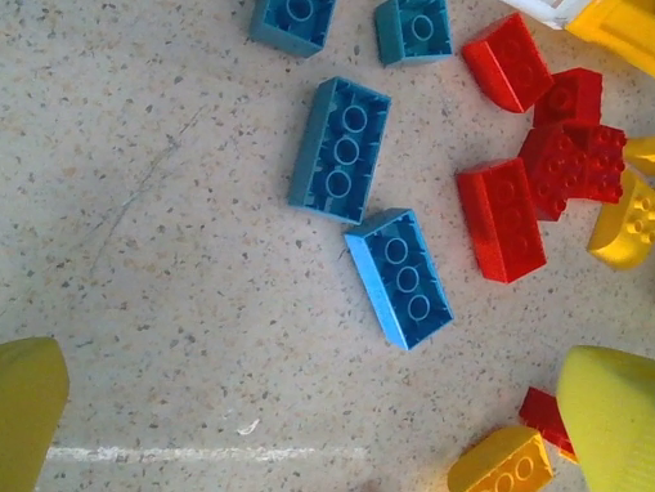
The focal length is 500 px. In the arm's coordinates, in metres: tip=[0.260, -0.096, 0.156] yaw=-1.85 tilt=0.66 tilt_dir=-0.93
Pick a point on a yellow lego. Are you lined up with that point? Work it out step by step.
Yellow lego: at (507, 463)
Spot straight below the gripper: (173, 270)
Offset right in the picture ≈ 0.177 m
Offset up in the picture ≈ -0.112 m
Picture right, in the arm's axes = (cos(yaw), sin(yaw)) = (cos(-1.85), sin(-1.85)) = (-0.276, -0.961)
Picture up, in the arm's axes = (-sin(yaw), cos(yaw)) = (0.961, -0.276)
Move = offset right × picture right + offset up × picture up = 0.177 × (-0.276, -0.961) + (-0.112) × (0.961, -0.276) = (-0.156, -0.139) m
Goal = tip + move = (0.260, -0.096) + (-0.156, -0.139) = (0.104, -0.235) m
Distance to move = √((-0.156)² + (-0.139)²) = 0.209 m
Lined up (within 0.02 m)? 0.209 ≥ 0.02, so no
